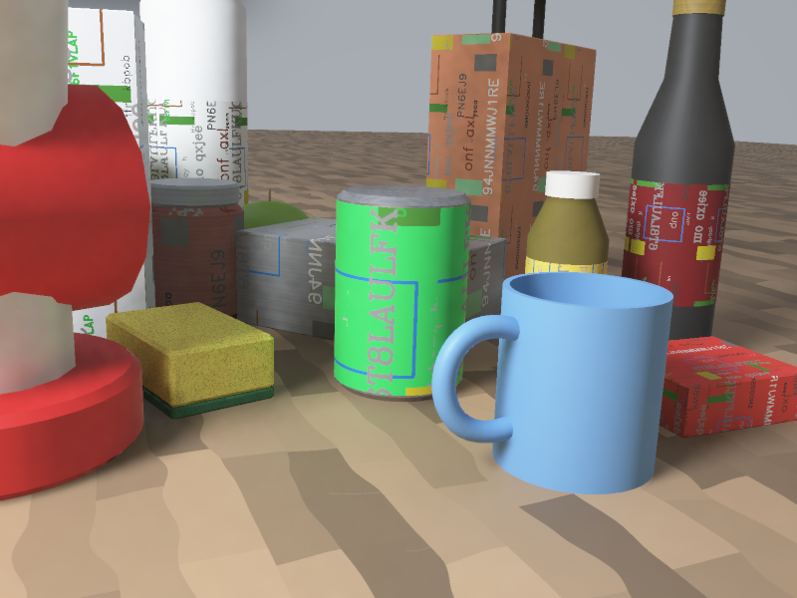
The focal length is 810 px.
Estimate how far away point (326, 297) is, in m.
0.541
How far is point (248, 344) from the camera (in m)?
0.419
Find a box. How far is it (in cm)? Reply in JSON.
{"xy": [724, 388], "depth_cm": 40.1}
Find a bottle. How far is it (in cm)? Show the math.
Location: (683, 174)
Opposite edges: (632, 162), (730, 174)
Span in the image = √((730 − 632)² + (174 − 162)²) = 99 px
Physical span ≈ 5.8 cm
Depth = focal length × physical span / span in the image = 810 × 5.8 / 99 = 47.5 cm
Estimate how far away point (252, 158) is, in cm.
231.5
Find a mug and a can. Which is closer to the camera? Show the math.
Mug: at (568, 380), depth ≈ 32.8 cm
Can: at (398, 286), depth ≈ 41.7 cm
Depths: 32.8 < 41.7
Closer to the camera: mug
